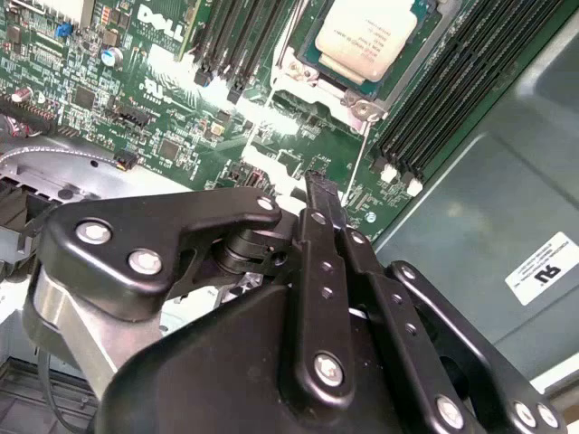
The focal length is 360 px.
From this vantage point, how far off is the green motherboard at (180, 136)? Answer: 227 mm.
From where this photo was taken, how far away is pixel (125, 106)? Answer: 218 mm.
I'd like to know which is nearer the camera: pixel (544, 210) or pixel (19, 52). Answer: Pixel (544, 210).
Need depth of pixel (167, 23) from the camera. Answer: 192 mm.
